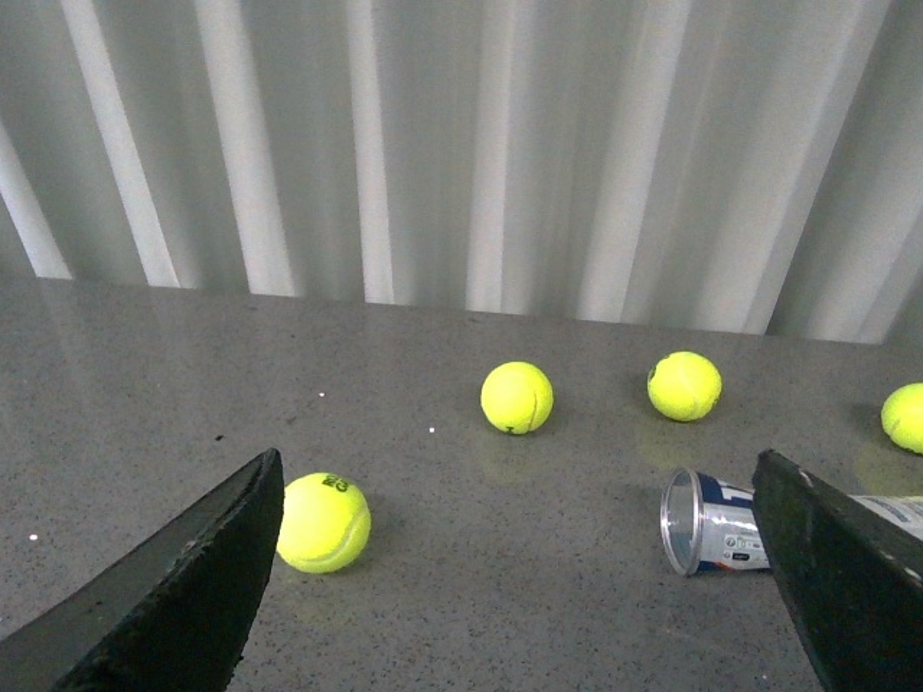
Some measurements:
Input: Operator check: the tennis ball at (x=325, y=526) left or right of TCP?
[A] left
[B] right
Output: [A] left
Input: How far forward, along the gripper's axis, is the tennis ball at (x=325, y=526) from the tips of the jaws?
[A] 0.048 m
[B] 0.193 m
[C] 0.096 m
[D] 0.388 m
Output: [B] 0.193 m
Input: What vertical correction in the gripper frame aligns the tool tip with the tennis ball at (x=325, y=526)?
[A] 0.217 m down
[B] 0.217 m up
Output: [A] 0.217 m down
